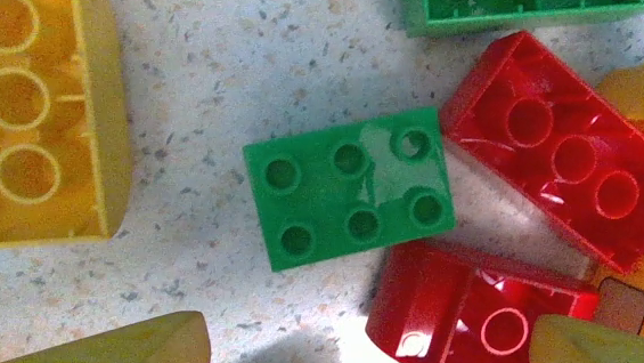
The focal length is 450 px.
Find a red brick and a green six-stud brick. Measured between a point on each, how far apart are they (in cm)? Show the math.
Red brick: at (567, 167), depth: about 11.7 cm
Green six-stud brick: at (349, 202), depth: about 10.7 cm
Gap in the image plane: about 5.8 cm
Depth gap = 11.7 - 10.7 = 1.0 cm
Total distance = sqrt(gap in the image plane^2 + depth gap^2) = sqrt(5.8^2 + 1.0^2) = 5.9 cm
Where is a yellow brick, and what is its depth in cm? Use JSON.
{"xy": [49, 89], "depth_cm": 9.3}
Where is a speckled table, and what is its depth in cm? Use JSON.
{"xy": [227, 27], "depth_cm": 11.8}
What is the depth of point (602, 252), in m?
0.115
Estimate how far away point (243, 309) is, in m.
0.128
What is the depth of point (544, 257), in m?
0.138
